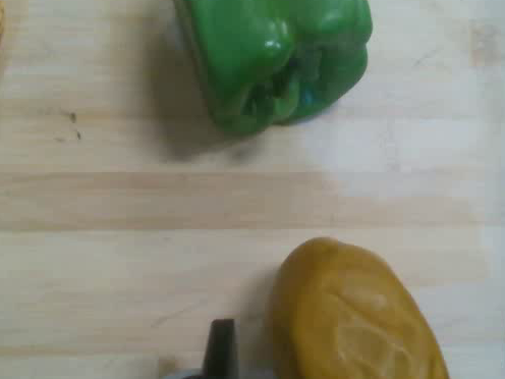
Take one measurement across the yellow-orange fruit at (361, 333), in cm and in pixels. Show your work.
Real size ≈ 5.0 cm
Edges: (271, 343), (429, 326)
Size in pixels = √((429 − 271)² + (343 − 326)²) = 159 px
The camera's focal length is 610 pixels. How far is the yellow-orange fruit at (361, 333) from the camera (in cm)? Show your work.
Depth = focal length × real size / size in pixels = 610 × 5.0 / 159 = 19.2 cm
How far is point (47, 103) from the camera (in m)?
0.258
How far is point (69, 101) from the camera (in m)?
0.259
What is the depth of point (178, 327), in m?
0.239
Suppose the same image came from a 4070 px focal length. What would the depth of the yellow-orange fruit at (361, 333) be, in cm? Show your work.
Depth = focal length × real size / size in pixels = 4070 × 5.0 / 159 = 128.0 cm
